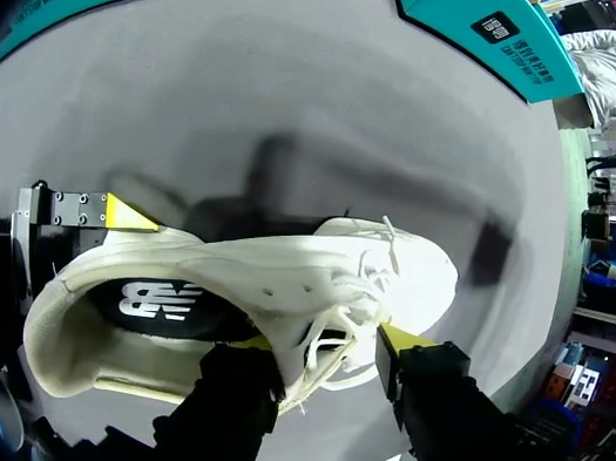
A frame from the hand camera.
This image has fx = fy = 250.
Tell me the distance between the camera and point <428, 55>. I need it in inches.
8.7 in.
Work out how far point <259, 73> is from the camera's viewpoint. I need it in inches.
6.8 in.
Is point <340, 211> more than 10 in from where the picture was taken? (yes/no)
No.
From point <522, 106>, how far is point <259, 73>, in inches?
18.7 in.
Which is further into the scene, point <501, 298> or point <214, 211>?
Point <501, 298>.
